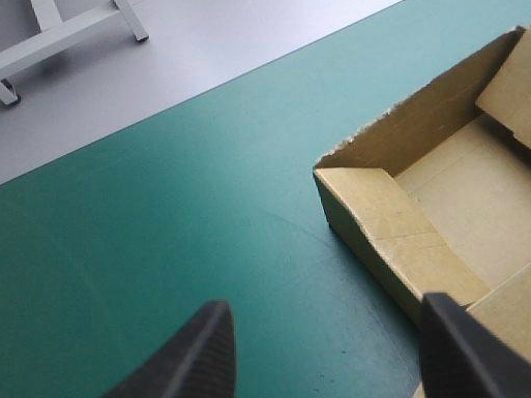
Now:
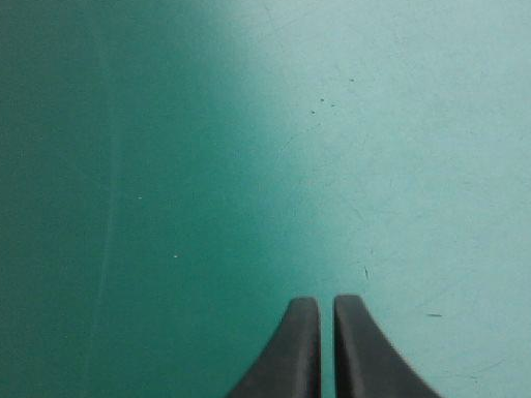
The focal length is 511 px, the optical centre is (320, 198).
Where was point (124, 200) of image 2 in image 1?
out of view
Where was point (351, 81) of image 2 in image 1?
[342, 355]
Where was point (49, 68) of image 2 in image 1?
[80, 369]
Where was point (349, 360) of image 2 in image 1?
on the gripper
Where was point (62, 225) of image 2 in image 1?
out of view
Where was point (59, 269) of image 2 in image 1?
out of view
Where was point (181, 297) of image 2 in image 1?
out of view
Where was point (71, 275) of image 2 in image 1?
out of view
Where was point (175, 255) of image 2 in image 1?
out of view
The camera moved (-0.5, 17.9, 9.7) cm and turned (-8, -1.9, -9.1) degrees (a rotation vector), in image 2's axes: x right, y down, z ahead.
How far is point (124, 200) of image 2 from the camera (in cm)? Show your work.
Same point in image 1: out of view, so can't triangulate
Depth ≈ 39.6 cm
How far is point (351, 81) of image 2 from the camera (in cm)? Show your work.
Same point in image 1: (342, 355)
Lens distortion: small
Corrected for the turn = (342, 355) rotated by (8, 1.9, 9.1) degrees = (339, 283)
Disparity in y = 283 - 81 = 202 px
Pixels from centre = 283 - 198 = 85 px
Depth = (focal length · move down - pixels from centre · move ahead) / disparity = (511 · 17.9 - 85 · 9.7) / 202 = (9146.9 - 824.5) / 202 = 8322.4 / 202 = 41.2 cm
